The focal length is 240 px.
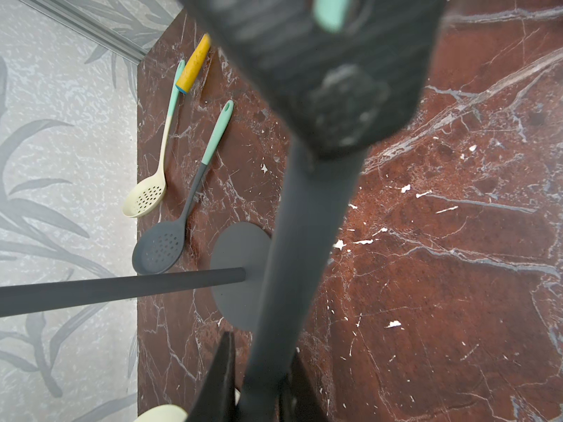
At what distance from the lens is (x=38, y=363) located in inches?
15.48

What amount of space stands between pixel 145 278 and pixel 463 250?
28.4 cm

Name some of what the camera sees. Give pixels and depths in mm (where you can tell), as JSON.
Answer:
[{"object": "grey skimmer", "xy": [161, 248], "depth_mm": 423}, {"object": "grey shaft", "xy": [294, 237]}]

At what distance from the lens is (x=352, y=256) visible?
25.5cm

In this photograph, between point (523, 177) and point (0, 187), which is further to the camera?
point (0, 187)

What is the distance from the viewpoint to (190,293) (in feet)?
1.329

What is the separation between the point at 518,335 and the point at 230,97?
416 mm

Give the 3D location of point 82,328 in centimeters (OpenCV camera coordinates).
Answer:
(-40.9, 22.6, 45.1)

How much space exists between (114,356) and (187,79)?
1.834 feet

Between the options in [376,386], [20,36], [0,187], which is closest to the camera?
[376,386]

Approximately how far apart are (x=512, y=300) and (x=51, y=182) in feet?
2.321

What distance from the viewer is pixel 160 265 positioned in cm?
40.0

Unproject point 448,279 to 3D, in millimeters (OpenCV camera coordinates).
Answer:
(138, 53, 211)

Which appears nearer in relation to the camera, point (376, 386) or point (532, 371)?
point (532, 371)

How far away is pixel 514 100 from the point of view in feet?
0.647

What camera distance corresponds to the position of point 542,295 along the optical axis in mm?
181

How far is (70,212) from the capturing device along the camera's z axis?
0.470 meters

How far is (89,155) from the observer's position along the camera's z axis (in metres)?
0.515
